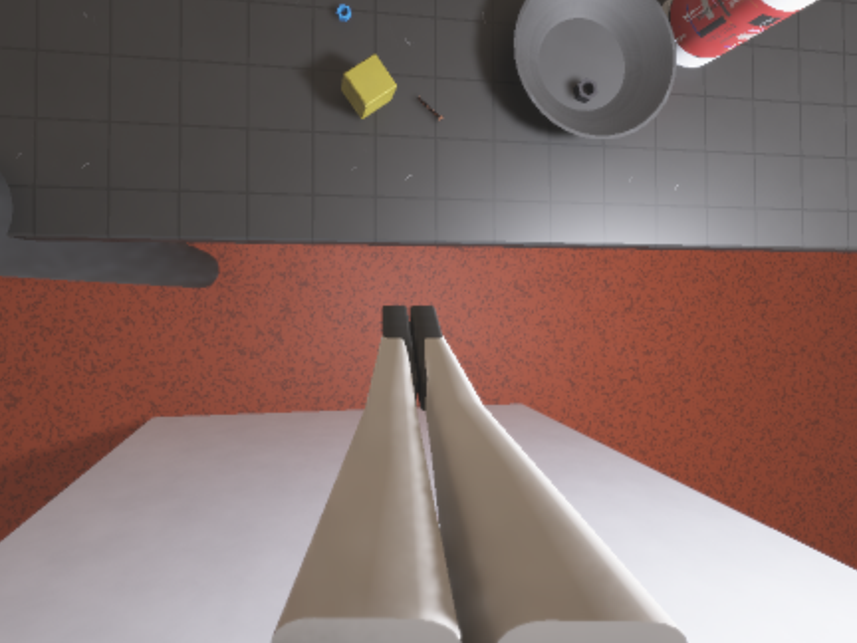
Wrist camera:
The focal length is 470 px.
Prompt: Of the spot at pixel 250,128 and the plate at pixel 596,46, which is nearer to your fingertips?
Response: closer: the spot at pixel 250,128

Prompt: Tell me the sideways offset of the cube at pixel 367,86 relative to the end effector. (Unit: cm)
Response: 1.6 centimetres to the left to line up with the cube at pixel 367,86.

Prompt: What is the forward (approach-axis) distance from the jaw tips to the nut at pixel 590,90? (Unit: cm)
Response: 30.0 centimetres in the pointing direction.

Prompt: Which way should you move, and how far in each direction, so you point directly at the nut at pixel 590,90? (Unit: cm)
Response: Correction is 16.8 centimetres to the right and 6.2 centimetres up.

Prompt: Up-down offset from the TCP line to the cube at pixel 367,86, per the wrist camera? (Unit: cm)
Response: 6.5 centimetres up relative to the gripper axis.

